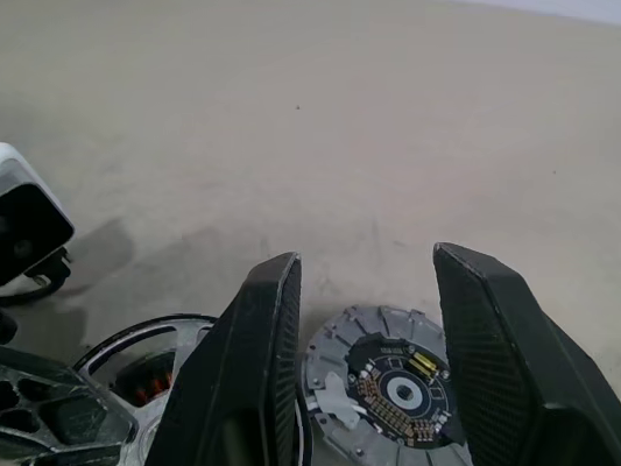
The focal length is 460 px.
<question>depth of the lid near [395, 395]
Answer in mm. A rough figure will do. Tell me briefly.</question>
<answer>190 mm or so.</answer>
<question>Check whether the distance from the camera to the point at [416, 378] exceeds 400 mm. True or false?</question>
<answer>false</answer>
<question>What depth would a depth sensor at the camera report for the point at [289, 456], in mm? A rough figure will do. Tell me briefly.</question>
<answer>74 mm or so.</answer>
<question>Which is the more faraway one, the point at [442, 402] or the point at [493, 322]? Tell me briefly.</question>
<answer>Probably the point at [442, 402].</answer>
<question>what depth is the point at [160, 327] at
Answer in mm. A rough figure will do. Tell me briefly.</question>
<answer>Around 183 mm.</answer>
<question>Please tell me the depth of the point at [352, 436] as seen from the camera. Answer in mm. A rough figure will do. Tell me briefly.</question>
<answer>Close to 170 mm.</answer>
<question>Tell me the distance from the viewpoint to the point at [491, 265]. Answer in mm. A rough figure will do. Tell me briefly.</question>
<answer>Depth: 79 mm.</answer>
